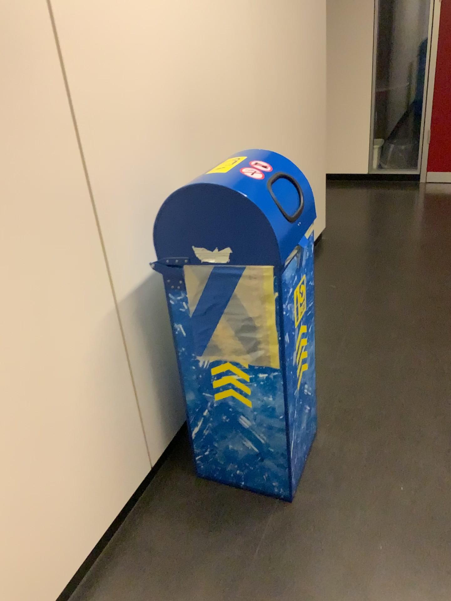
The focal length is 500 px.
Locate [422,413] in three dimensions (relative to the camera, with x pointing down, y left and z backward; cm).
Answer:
(48, -79, -200)

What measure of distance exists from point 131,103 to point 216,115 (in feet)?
1.94

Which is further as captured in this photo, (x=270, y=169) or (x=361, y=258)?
(x=361, y=258)

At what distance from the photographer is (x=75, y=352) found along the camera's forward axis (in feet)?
4.47

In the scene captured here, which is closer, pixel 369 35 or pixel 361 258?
pixel 361 258

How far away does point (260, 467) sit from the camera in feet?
5.53

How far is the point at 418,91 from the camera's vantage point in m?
4.54

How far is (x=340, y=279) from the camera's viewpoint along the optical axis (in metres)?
3.12

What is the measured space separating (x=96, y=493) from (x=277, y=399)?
2.03 ft

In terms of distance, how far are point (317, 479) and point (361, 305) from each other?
128 cm

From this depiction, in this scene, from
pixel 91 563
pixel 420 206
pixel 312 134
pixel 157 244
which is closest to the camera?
pixel 157 244

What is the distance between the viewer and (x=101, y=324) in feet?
4.77

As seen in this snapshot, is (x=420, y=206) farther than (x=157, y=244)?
Yes

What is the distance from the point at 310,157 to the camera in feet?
10.6

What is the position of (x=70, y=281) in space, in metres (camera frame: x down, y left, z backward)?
(-0.03, 0.40, -1.31)

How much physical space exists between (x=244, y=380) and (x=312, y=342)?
479 mm

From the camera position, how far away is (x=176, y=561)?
154 centimetres

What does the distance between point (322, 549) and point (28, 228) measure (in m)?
1.25

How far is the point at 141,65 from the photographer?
1471mm

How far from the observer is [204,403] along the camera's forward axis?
1.65 meters

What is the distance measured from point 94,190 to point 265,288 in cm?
53

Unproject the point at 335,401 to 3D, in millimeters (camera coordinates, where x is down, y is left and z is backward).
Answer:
(455, -472, -2125)

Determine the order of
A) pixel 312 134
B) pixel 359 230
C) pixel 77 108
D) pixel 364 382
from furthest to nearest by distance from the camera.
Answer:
1. pixel 359 230
2. pixel 312 134
3. pixel 364 382
4. pixel 77 108
